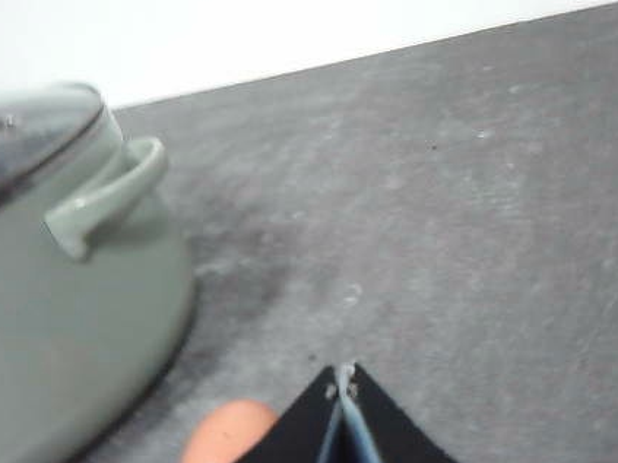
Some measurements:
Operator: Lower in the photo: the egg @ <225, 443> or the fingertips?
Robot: The egg @ <225, 443>.
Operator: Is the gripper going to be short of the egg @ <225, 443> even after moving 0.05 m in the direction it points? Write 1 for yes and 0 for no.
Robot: 1
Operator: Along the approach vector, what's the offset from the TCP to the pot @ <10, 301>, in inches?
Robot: 5.4 in.
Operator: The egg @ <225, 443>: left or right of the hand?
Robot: Left.
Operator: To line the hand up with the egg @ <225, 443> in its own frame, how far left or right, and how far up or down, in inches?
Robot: Left by 1.8 in, down by 3.6 in.
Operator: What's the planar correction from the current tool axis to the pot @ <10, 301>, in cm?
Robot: Left by 13.9 cm, down by 4.7 cm.
